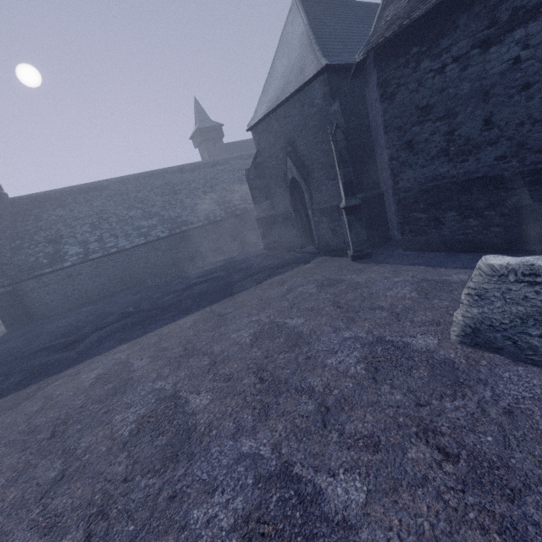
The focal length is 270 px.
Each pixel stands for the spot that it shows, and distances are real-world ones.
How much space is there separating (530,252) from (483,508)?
778 cm

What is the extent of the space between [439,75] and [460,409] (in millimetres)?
8946

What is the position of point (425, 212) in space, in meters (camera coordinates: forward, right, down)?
(9.72, 5.54, -2.08)

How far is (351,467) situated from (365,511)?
52 centimetres

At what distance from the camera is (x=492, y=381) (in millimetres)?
4133

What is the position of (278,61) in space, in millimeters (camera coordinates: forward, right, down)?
(14047, 373, -10864)

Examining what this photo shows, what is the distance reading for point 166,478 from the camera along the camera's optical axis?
4.09 meters

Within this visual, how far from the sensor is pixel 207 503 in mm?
3566

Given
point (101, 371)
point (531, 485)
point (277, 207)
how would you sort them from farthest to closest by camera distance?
point (277, 207)
point (101, 371)
point (531, 485)

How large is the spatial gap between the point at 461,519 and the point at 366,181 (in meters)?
11.8

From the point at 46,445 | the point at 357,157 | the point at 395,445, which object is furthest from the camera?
the point at 357,157

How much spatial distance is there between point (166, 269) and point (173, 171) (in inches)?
447

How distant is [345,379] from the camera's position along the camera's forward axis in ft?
16.5

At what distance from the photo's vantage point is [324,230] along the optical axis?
13523mm

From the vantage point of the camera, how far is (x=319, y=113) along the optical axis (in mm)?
11531

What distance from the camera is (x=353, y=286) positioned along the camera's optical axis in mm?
9039

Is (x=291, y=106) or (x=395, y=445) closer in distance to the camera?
(x=395, y=445)

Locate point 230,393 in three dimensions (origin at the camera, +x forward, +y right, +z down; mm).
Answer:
(5562, -826, 2512)

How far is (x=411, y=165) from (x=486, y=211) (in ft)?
9.25

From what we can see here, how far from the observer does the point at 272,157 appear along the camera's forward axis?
1547 centimetres

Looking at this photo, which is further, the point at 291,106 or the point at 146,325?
the point at 291,106

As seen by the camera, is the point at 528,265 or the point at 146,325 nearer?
the point at 528,265

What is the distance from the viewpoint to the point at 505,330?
4355 mm
